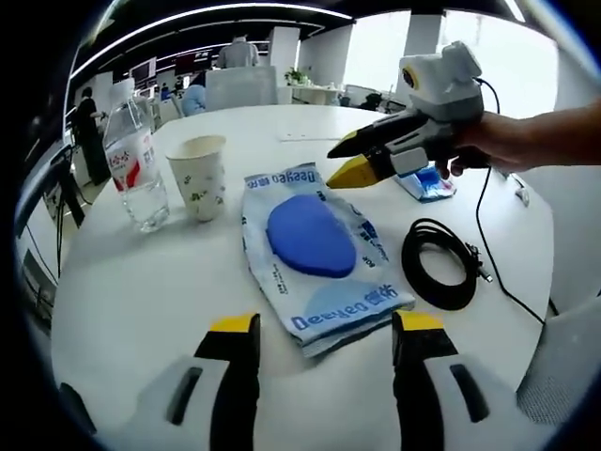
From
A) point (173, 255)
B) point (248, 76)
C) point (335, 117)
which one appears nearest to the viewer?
point (173, 255)

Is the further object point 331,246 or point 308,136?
point 308,136

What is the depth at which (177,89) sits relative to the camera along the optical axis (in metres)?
2.079

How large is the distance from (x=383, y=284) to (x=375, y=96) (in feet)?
8.876

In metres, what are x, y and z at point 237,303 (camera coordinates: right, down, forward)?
(-0.065, 0.057, 0.140)

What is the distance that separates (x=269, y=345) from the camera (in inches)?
4.74

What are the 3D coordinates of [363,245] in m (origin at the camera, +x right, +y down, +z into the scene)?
(0.044, 0.014, 0.194)

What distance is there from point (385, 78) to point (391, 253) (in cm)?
367.8

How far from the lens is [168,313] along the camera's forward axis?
4.67 inches

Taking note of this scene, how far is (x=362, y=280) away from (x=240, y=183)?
20.9 cm

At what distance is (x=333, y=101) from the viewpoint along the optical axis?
7.156 ft

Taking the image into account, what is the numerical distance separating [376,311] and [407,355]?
0.215 ft

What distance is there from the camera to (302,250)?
17.4 cm

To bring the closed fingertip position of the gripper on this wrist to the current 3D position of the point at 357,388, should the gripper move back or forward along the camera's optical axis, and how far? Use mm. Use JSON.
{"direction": "back", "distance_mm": 22}

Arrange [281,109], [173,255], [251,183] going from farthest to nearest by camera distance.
[281,109], [251,183], [173,255]

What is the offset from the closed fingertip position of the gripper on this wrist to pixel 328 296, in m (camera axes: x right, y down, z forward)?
(0.009, 0.000, 0.024)

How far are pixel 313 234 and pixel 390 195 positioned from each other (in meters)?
0.157

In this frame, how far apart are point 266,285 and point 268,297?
1.1 cm

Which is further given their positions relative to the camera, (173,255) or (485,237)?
(485,237)

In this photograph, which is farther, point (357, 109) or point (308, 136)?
point (357, 109)

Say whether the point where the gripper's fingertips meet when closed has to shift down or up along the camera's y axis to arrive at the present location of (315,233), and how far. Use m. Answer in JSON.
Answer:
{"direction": "up", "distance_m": 0.048}

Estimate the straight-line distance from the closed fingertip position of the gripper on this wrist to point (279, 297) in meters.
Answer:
0.030

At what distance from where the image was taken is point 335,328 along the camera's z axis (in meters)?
0.114

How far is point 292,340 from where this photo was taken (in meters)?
0.125

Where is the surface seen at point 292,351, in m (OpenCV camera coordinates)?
(-0.019, 0.084, 0.119)

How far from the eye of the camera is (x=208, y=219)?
0.200m

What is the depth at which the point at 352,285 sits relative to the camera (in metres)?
0.160
